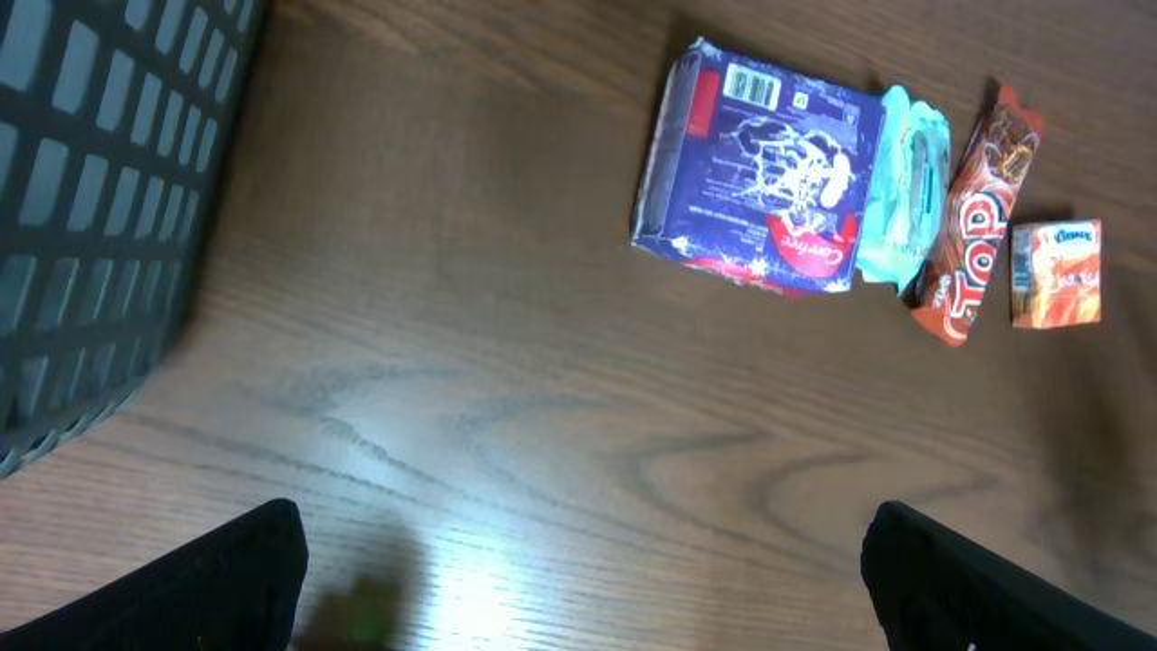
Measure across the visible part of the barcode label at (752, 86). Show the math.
Actual size ≈ 3.3 cm
Edges: (724, 78), (778, 94)
Size in pixels = sqrt((778 - 724)^2 + (94 - 78)^2) = 56 px
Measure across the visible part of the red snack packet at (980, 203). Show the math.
Actual size ≈ 18.2 cm
Edges: (934, 331), (1018, 101)
Size in pixels = sqrt((1018 - 934)^2 + (331 - 101)^2) = 245 px
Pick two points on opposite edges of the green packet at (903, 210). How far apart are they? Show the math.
Actual size ≈ 11.8 cm
Edges: (892, 282), (922, 101)
Size in pixels = sqrt((922 - 892)^2 + (282 - 101)^2) = 183 px
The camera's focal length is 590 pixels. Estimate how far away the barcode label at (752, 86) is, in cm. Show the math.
Depth = focal length * actual size / size in pixels = 590 * 3.3 / 56 = 34.8 cm
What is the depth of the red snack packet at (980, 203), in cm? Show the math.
Depth = focal length * actual size / size in pixels = 590 * 18.2 / 245 = 43.8 cm
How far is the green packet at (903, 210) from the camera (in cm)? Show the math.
Depth = focal length * actual size / size in pixels = 590 * 11.8 / 183 = 38.0 cm
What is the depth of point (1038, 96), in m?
0.429
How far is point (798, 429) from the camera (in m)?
0.412
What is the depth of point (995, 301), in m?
0.434
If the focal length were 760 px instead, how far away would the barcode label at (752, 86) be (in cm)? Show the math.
Depth = focal length * actual size / size in pixels = 760 * 3.3 / 56 = 44.8 cm
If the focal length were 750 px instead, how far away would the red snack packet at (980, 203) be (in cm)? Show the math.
Depth = focal length * actual size / size in pixels = 750 * 18.2 / 245 = 55.7 cm
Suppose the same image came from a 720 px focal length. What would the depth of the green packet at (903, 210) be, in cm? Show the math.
Depth = focal length * actual size / size in pixels = 720 * 11.8 / 183 = 46.4 cm
